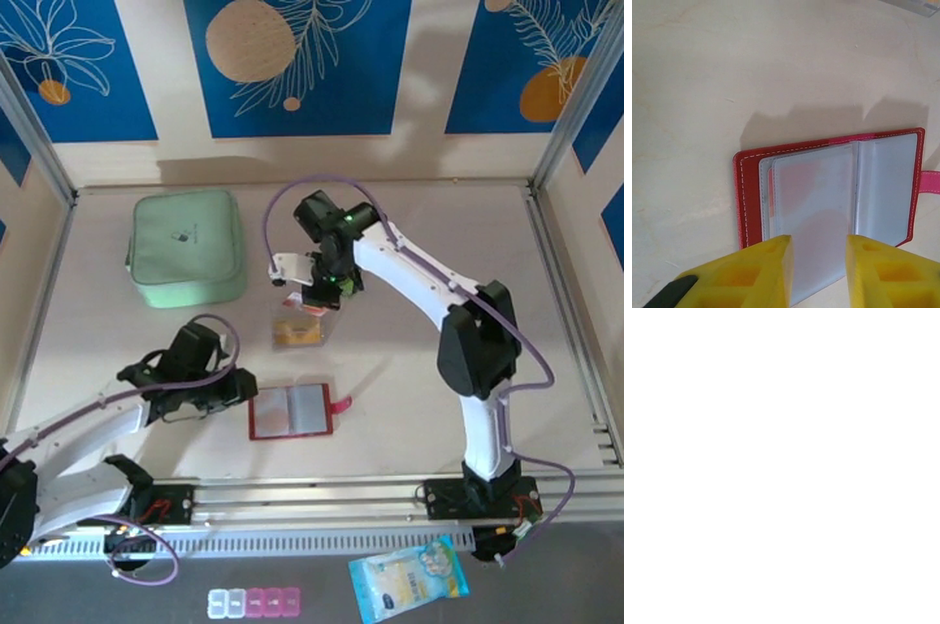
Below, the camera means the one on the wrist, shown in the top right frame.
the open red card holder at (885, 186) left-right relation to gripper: right
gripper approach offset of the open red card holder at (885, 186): 0.088 m
